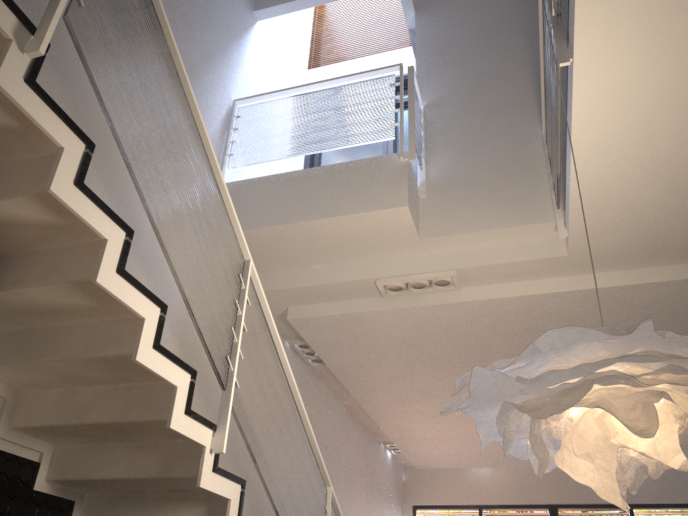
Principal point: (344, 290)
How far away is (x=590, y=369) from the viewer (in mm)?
1673

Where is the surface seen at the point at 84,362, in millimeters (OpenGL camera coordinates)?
(-1039, -288, -2387)

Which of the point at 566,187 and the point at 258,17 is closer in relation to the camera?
the point at 566,187

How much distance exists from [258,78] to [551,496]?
7696 millimetres

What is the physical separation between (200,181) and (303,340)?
10.9ft

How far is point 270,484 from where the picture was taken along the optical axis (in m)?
3.05

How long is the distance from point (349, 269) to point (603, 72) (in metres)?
2.49

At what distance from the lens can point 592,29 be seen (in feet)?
8.98

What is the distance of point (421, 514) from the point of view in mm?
10130

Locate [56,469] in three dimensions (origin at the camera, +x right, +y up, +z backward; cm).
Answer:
(-138, -85, -284)

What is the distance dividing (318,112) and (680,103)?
275cm

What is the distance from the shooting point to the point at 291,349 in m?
6.07

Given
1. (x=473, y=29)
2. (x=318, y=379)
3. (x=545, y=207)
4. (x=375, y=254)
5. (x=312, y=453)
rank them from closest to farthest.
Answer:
(x=312, y=453)
(x=545, y=207)
(x=375, y=254)
(x=473, y=29)
(x=318, y=379)

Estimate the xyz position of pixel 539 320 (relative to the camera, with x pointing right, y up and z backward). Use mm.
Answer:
(1656, -249, -5030)

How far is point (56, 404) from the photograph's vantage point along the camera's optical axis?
8.70 feet

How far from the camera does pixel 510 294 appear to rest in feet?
15.5

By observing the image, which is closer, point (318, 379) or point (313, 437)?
point (313, 437)

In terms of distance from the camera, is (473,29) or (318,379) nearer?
(473,29)

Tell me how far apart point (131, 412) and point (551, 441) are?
171 centimetres

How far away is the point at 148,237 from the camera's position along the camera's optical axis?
3.89 m

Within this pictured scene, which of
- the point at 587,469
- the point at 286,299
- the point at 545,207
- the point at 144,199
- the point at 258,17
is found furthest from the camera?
the point at 258,17

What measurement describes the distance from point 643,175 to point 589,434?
2.35 m

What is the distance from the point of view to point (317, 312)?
5180mm
